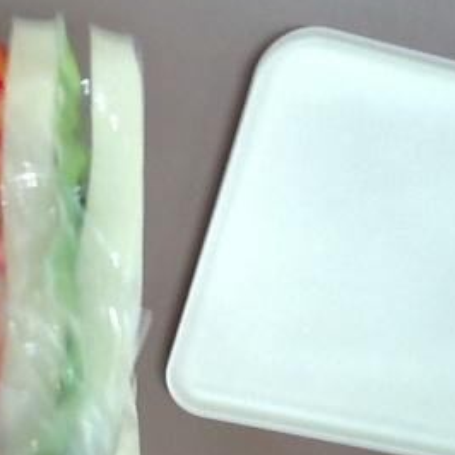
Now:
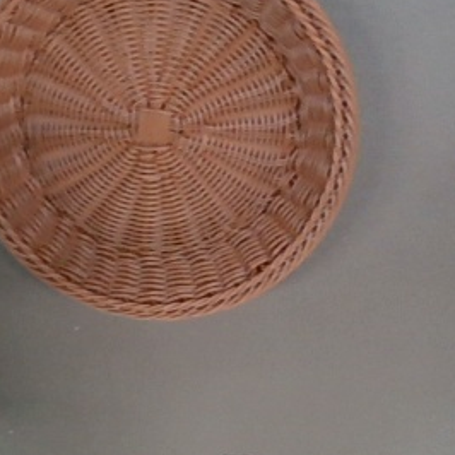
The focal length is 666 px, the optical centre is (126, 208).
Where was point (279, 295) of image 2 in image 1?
out of view
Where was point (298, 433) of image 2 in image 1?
out of view
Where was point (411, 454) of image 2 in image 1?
out of view
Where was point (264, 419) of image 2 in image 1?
out of view
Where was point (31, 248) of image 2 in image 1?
out of view
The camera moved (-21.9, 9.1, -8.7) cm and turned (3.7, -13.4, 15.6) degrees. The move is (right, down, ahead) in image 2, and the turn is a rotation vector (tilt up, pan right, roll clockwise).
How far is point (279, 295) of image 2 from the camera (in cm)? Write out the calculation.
Same point in image 1: out of view, so can't triangulate
Estimated depth: about 56.8 cm
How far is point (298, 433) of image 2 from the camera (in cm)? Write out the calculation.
Same point in image 1: out of view, so can't triangulate
Estimated depth: about 60.6 cm
